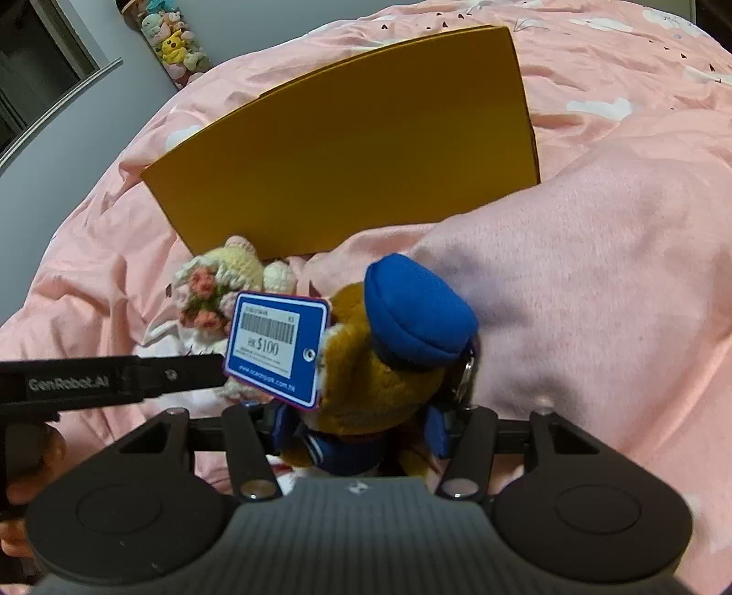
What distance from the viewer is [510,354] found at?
10.7cm

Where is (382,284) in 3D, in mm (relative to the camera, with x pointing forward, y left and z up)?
(91, -5, 6)

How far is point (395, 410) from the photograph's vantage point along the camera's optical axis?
0.099 m

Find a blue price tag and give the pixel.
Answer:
[277, 350]

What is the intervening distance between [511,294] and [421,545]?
8.8 centimetres

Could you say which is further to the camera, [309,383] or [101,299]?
[101,299]

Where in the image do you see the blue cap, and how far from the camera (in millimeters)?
(416, 314), 91 millimeters

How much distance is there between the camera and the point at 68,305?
0.812 feet

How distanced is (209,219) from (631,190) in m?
0.273

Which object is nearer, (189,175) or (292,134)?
(292,134)

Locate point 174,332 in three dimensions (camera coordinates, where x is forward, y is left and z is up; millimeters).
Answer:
(261, 161, -21)

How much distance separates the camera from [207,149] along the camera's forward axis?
0.642 ft

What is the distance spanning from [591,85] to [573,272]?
14.93 inches

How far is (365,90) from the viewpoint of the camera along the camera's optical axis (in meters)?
0.147

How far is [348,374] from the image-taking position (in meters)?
0.094

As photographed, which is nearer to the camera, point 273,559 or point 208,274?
point 273,559

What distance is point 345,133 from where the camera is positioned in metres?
0.168

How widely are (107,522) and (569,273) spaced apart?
141mm

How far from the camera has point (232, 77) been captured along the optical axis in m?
0.422
